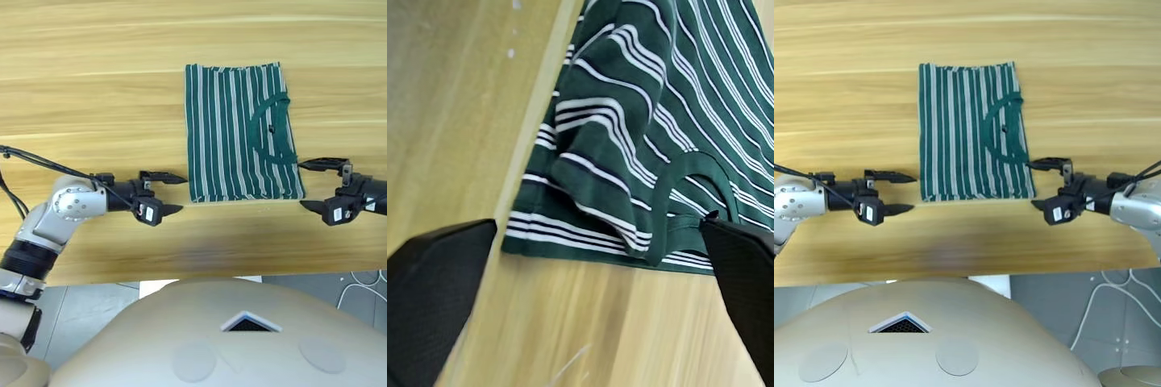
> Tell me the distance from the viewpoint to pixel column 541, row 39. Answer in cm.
around 12.8 cm
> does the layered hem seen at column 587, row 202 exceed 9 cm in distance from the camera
yes
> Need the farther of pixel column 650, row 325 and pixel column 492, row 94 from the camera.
pixel column 650, row 325
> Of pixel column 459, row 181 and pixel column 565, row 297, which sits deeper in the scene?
pixel column 565, row 297
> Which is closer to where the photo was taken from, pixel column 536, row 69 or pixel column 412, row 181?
pixel column 412, row 181
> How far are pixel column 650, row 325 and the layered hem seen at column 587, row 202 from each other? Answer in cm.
around 13.8 cm
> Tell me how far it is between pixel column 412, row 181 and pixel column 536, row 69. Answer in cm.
around 7.9 cm
